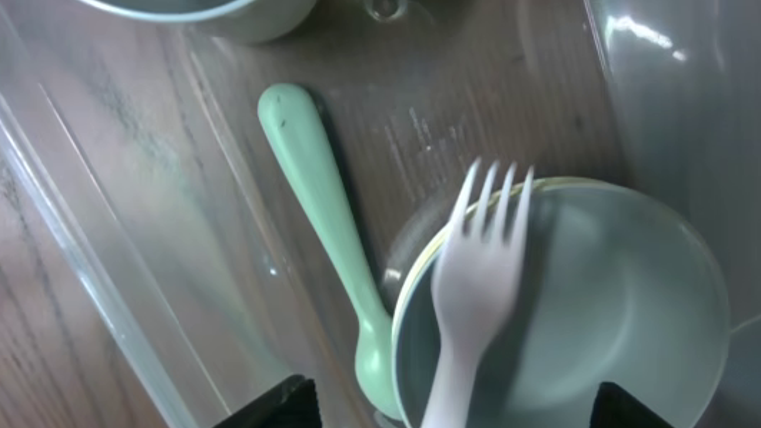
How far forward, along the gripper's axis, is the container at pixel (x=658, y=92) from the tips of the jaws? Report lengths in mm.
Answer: 148
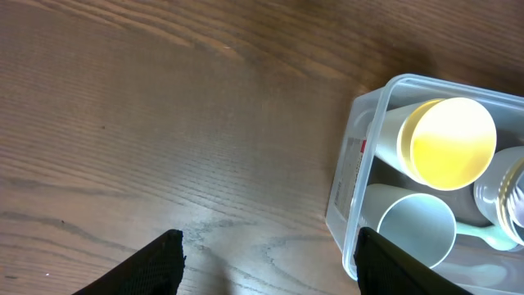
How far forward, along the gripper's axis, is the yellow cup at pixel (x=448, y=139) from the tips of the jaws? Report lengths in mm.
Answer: 141
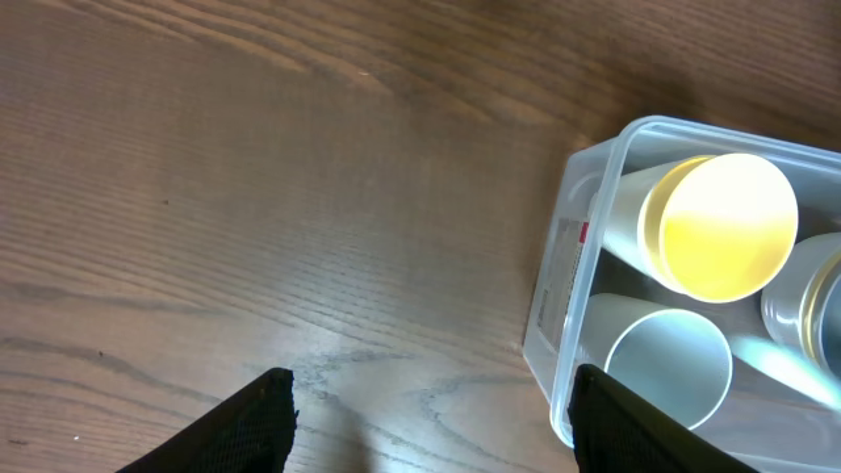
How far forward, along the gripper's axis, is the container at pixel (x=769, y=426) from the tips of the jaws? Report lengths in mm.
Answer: 178
